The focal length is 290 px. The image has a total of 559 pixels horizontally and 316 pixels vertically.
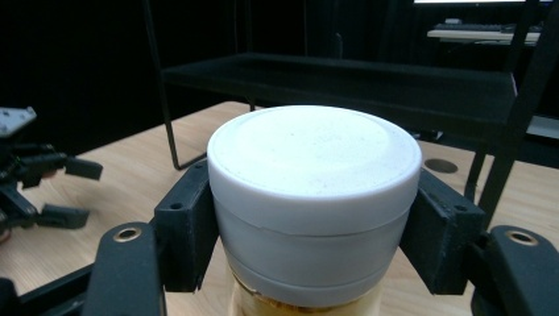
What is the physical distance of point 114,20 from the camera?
0.970m

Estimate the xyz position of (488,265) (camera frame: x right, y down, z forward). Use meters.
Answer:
(0.045, 0.023, 0.061)

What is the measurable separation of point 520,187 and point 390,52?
1.719 m

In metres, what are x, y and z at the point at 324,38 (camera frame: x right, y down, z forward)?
(0.271, -0.702, 1.687)

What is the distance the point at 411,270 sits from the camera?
22.0 cm

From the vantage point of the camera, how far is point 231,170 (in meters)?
0.065

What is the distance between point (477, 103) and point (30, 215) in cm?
35.7

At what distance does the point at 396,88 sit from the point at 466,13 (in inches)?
64.36

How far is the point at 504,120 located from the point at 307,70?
198 mm

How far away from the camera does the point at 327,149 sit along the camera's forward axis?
7.3 centimetres

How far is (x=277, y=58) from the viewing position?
0.391 m

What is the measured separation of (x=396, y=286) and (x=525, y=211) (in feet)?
0.577

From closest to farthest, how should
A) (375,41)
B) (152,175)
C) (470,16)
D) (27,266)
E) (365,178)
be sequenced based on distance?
1. (365,178)
2. (27,266)
3. (152,175)
4. (470,16)
5. (375,41)

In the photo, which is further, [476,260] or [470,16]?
[470,16]

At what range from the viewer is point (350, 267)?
0.066m

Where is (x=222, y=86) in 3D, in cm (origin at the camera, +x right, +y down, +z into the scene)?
(-5.8, -7.4, 29.5)

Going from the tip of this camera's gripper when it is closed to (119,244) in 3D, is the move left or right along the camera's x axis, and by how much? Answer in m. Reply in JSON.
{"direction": "left", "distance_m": 0.044}

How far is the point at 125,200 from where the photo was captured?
33.8 cm

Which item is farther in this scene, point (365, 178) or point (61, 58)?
point (61, 58)

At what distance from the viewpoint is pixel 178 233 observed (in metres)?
0.069

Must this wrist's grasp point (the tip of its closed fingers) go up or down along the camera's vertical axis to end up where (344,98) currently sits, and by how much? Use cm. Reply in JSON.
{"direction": "up", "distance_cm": 5.3}

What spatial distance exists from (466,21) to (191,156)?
1666mm

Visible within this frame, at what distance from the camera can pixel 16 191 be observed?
244 mm

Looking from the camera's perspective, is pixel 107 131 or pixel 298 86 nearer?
pixel 298 86

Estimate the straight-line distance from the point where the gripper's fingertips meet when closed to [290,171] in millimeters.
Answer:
49

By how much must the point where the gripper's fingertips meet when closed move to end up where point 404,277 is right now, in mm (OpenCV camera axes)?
(85, 84, 103)

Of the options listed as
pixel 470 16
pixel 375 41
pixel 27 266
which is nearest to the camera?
pixel 27 266
